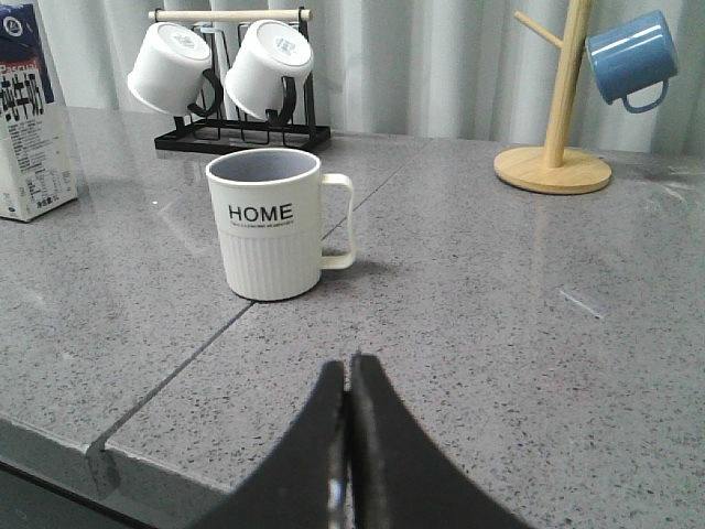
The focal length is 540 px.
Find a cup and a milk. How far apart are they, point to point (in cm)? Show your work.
Cup: pixel (269, 225), depth: about 37.3 cm
Milk: pixel (33, 121), depth: about 54.0 cm
Gap across the image: about 27.9 cm
Depth gap = 54.0 - 37.3 = 16.7 cm
Straight-line distance = sqrt(gap across the image^2 + depth gap^2) = sqrt(27.9^2 + 16.7^2) = 32.5 cm
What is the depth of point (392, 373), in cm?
33.3
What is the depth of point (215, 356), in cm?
35.3
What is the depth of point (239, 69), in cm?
65.1
